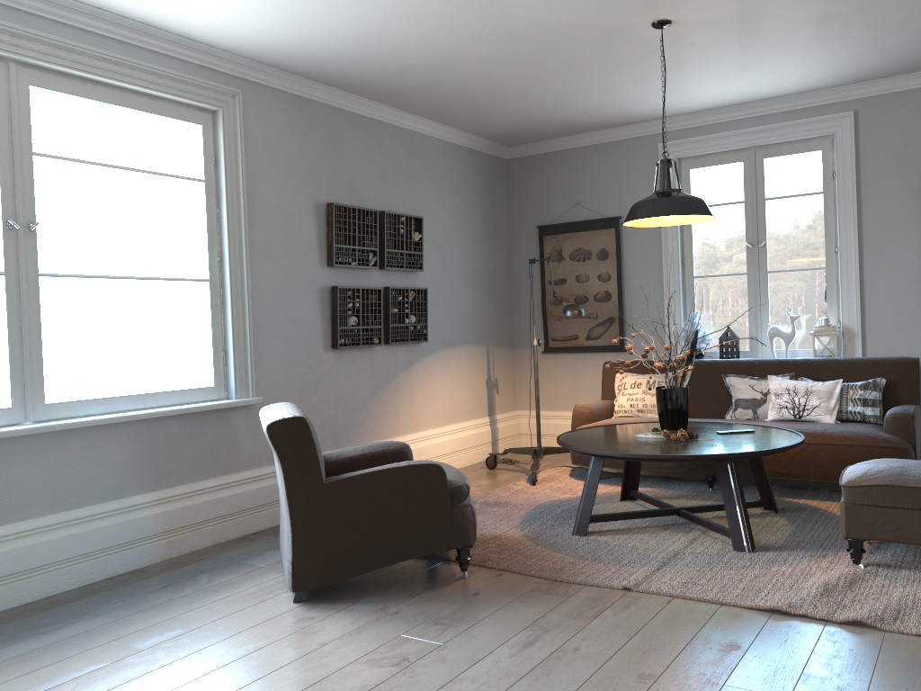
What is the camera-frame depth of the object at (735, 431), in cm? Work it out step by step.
Edges: (716, 432), (755, 430)
Actual span across the line of sight ≈ 21.6 cm
Span in pixels = √((755 - 716)² + (432 - 430)²) = 39 px
Focal length ≈ 800 px
Distance from the camera = focal length · actual span / span in pixels = 800 · 21.6 / 39 = 443.1 cm
